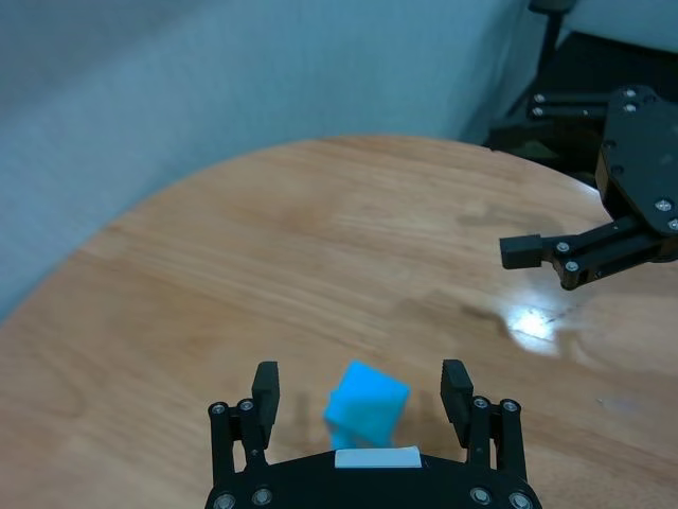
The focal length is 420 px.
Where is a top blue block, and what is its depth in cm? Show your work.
Position in the image: (368, 401)
Endpoints: (328, 399), (397, 421)
Size in pixels = sqrt((397 - 328)^2 + (421 - 399)^2) = 72 px
Physical size ≈ 3.1 cm
Depth = focal length * physical size / size in pixels = 420 * 3.1 / 72 = 18.1 cm
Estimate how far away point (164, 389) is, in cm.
28.7
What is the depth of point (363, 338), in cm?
29.7
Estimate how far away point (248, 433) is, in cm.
12.9
